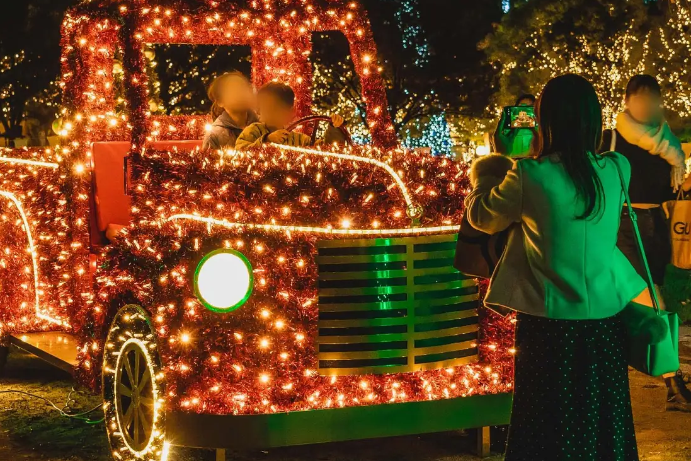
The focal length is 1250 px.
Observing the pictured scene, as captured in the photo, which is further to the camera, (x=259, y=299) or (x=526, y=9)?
(x=526, y=9)

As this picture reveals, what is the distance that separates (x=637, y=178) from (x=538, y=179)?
3.40 meters

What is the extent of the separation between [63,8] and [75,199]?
2668 centimetres

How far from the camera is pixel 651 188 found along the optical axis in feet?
25.2

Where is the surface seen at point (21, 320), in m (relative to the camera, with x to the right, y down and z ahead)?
(-2.16, 0.60, 8.40)

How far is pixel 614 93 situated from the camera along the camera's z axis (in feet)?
128

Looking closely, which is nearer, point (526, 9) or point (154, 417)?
point (154, 417)

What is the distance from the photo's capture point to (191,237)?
588 centimetres

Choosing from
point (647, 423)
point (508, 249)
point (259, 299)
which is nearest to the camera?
point (508, 249)

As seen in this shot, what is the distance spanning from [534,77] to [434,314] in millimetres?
36366

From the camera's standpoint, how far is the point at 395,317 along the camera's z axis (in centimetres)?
593

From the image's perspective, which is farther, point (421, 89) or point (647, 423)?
point (421, 89)

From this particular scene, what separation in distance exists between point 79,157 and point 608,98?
32957mm

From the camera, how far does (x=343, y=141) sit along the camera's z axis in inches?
287

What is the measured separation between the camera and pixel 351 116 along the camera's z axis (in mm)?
35365

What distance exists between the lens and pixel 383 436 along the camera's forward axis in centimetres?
599

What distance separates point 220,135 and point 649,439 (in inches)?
120

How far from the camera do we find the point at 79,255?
299 inches

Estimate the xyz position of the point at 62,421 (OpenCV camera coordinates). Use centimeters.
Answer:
(-182, 123, 813)

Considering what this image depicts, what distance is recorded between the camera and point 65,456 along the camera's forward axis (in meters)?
7.21

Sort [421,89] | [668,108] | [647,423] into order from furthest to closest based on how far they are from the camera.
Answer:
1. [421,89]
2. [668,108]
3. [647,423]

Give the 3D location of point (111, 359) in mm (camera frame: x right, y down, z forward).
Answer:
(-1205, 662, 6497)

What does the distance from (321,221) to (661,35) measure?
32059mm
